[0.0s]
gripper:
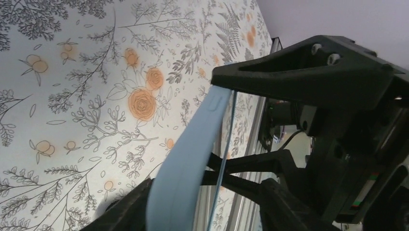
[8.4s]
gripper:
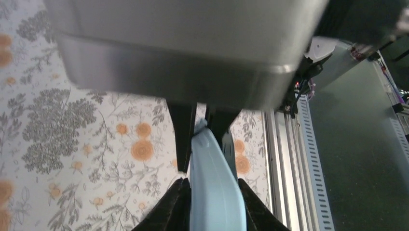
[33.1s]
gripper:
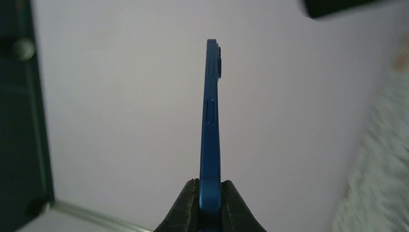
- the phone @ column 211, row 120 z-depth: 0.094 m
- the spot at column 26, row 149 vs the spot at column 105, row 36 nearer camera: the spot at column 105, row 36
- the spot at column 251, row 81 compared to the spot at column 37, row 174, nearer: the spot at column 251, row 81
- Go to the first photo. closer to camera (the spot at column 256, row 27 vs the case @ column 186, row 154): the case @ column 186, row 154
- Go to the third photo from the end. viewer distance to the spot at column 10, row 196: 0.150 m
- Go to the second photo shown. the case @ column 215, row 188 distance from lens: 0.074 m
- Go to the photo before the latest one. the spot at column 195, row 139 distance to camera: 0.108 m
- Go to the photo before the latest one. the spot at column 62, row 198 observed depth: 0.313 m
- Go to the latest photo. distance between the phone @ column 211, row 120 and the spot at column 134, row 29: 0.531 m
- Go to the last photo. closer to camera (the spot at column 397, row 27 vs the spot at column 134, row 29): the spot at column 397, row 27
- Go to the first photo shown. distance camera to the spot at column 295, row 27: 0.675 m
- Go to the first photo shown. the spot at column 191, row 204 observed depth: 0.064 m
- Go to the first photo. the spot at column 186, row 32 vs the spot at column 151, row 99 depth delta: 0.067 m
